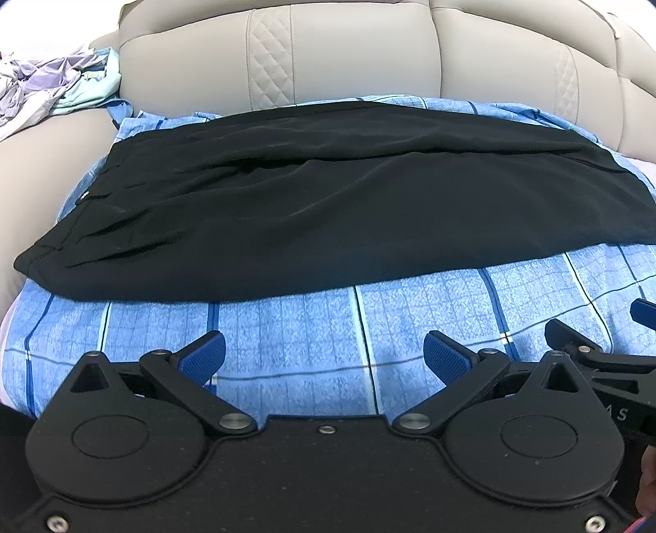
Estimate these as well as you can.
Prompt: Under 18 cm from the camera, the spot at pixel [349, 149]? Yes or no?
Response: No.

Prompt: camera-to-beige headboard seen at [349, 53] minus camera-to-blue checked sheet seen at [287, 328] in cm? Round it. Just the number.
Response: 27

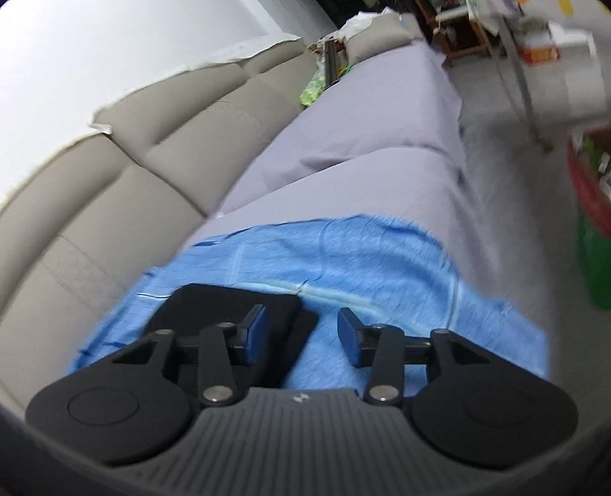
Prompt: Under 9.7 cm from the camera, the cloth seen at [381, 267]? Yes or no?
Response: No.

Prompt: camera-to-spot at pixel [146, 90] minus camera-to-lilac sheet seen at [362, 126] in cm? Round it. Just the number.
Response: 22

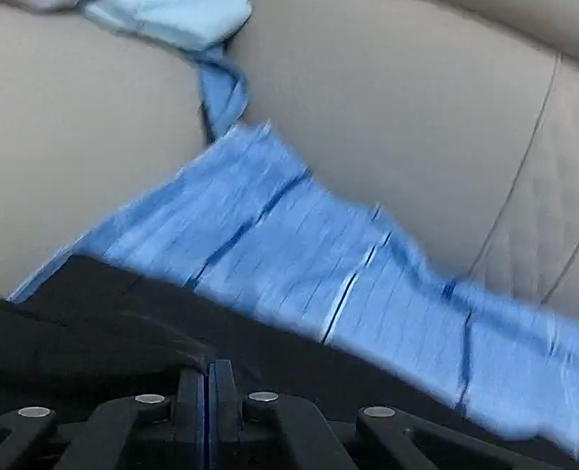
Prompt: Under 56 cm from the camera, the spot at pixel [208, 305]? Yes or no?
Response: Yes.

